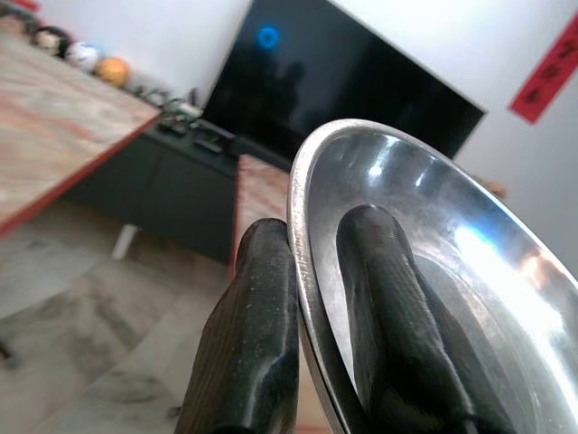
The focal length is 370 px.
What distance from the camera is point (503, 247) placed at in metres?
0.208

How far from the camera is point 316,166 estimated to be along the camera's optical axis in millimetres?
132

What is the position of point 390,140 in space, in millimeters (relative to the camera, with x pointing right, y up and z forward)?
(46, 36, 174)

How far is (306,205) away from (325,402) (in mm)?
49

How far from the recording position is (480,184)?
20.9 centimetres

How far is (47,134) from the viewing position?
48.2 cm

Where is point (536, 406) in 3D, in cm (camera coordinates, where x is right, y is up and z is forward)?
(11.0, -8.6, 16.6)

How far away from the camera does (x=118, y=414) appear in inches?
35.94

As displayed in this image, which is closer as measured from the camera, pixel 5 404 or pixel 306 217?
pixel 306 217

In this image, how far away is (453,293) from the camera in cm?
19.1

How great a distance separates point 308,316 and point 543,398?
16.1cm

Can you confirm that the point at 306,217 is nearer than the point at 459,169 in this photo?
Yes

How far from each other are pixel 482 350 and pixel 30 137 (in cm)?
52.3

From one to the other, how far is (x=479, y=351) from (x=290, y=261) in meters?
0.141

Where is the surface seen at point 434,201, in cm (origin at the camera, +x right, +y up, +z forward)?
(7.9, 0.9, 20.3)

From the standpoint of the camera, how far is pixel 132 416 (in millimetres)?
927

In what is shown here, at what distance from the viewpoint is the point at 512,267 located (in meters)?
0.206

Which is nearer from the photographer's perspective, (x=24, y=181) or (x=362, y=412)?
(x=362, y=412)

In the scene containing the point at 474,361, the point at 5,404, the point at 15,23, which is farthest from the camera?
the point at 15,23

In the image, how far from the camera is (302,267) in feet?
0.272

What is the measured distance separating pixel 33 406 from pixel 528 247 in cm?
105.6

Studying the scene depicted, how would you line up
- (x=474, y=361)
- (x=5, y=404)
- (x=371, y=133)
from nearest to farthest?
1. (x=474, y=361)
2. (x=371, y=133)
3. (x=5, y=404)

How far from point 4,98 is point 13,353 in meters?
0.712
